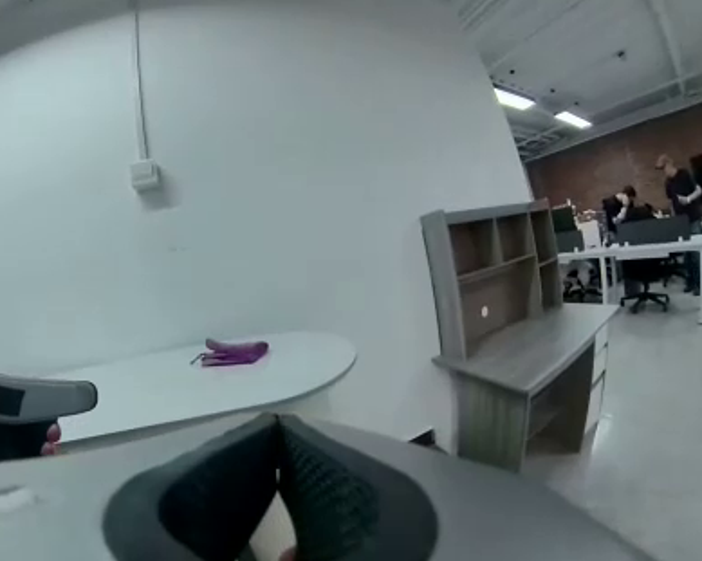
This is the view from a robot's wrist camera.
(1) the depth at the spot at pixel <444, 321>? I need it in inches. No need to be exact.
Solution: 49 in from the camera.
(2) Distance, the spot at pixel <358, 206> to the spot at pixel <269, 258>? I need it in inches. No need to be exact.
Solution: About 17 in, straight-line.
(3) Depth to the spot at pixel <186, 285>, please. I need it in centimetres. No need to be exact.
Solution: 80 cm, roughly.
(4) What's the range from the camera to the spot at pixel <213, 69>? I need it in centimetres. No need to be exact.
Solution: Maybe 84 cm.
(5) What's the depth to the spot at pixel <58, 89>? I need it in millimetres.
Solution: Around 547 mm.
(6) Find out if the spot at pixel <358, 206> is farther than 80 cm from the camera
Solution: yes
